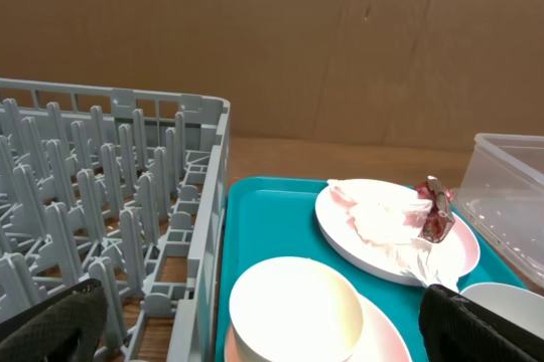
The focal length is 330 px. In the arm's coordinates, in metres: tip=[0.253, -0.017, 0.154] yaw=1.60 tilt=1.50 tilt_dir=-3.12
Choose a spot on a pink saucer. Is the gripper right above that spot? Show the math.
Pink saucer: at (381, 347)
Spot straight below the gripper: below the image
Error right in the image ≈ 0.095 m
Error up in the image ≈ 0.069 m
Image right, in the arm's axes = (cos(yaw), sin(yaw)) = (cos(1.60), sin(1.60)) = (-0.029, 1.000)
Image up, in the arm's axes = (-sin(yaw), cos(yaw)) = (-1.000, -0.029)
Move = error right × image right + error up × image up = 0.095 × (-0.029, 1.000) + 0.069 × (-1.000, -0.029) = (-0.072, 0.093) m
Target = tip + move = (0.253, -0.017) + (-0.072, 0.093) = (0.181, 0.076) m
Length of the move = √((-0.072)² + 0.093²) = 0.118 m
Lined up (within 0.02 m)? 0.118 ≥ 0.02, so no
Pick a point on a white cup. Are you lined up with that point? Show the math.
White cup: at (296, 308)
Spot straight below the gripper: below the image
Error right in the image ≈ 0.029 m
Error up in the image ≈ 0.060 m
Image right, in the arm's axes = (cos(yaw), sin(yaw)) = (cos(1.60), sin(1.60)) = (-0.029, 1.000)
Image up, in the arm's axes = (-sin(yaw), cos(yaw)) = (-1.000, -0.029)
Move = error right × image right + error up × image up = 0.029 × (-0.029, 1.000) + 0.060 × (-1.000, -0.029) = (-0.061, 0.027) m
Target = tip + move = (0.253, -0.017) + (-0.061, 0.027) = (0.192, 0.010) m
Length of the move = √((-0.061)² + 0.027²) = 0.067 m
Lined up (within 0.02 m)? 0.067 ≥ 0.02, so no
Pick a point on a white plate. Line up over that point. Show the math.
White plate: at (338, 230)
Spot straight below the gripper: below the image
Error right in the image ≈ 0.105 m
Error up in the image ≈ 0.233 m
Image right, in the arm's axes = (cos(yaw), sin(yaw)) = (cos(1.60), sin(1.60)) = (-0.029, 1.000)
Image up, in the arm's axes = (-sin(yaw), cos(yaw)) = (-1.000, -0.029)
Move = error right × image right + error up × image up = 0.105 × (-0.029, 1.000) + 0.233 × (-1.000, -0.029) = (-0.236, 0.098) m
Target = tip + move = (0.253, -0.017) + (-0.236, 0.098) = (0.017, 0.081) m
Length of the move = √((-0.236)² + 0.098²) = 0.256 m
Lined up before moving (within 0.02 m)? 0.256 ≥ 0.02, so no
